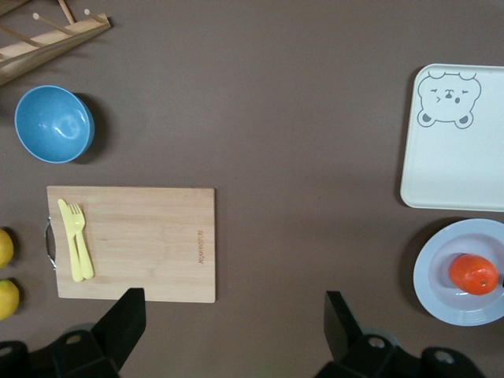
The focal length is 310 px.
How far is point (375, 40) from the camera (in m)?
0.550
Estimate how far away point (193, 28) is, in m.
0.552
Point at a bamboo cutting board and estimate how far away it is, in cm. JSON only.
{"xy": [150, 236], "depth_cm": 60.8}
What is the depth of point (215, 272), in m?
0.625
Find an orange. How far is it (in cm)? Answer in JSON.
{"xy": [473, 273], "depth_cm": 57.2}
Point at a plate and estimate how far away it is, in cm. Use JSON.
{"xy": [453, 153], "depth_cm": 57.8}
